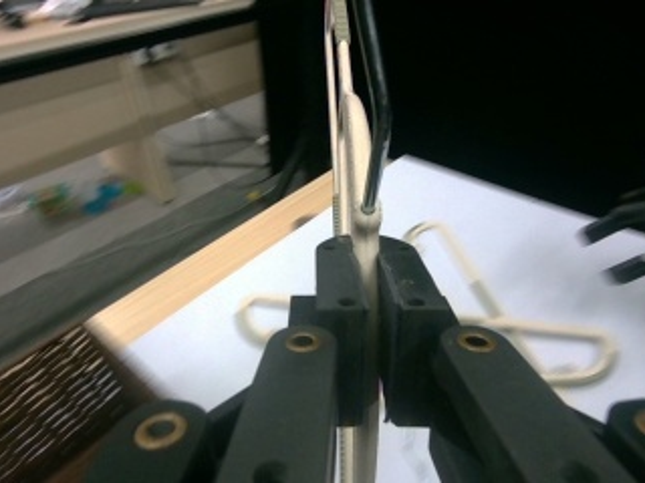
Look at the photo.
Which is nearer in depth, the spot at pixel (418, 178) or the spot at pixel (170, 31)? Use a full sentence.
Answer: The nearer to the camera, of the spot at pixel (418, 178) and the spot at pixel (170, 31), is the spot at pixel (418, 178).
How far away from the viewer does the spot at pixel (446, 119) sit in meters? Use a full sentence.
Answer: Looking through the camera, the spot at pixel (446, 119) is about 1.26 m away.
Find the distance between the spot at pixel (246, 184) and the camera. (Unit: meters) Use a full sentence.
Answer: The distance between the lens and the spot at pixel (246, 184) is 2.04 m.
From the camera, how far is the spot at pixel (33, 318) in meters? Use a full sentence.
Answer: The distance from the camera to the spot at pixel (33, 318) is 1.44 m.
Find the distance between the spot at pixel (41, 373) and the camera. (Unit: meters) Use a full sentence.
Answer: Judging by eye, the spot at pixel (41, 373) is 0.36 m from the camera.
How far into the scene is the spot at pixel (232, 212), counting from the camera in meters? Use a full sentence.
Answer: Judging by eye, the spot at pixel (232, 212) is 1.87 m from the camera.
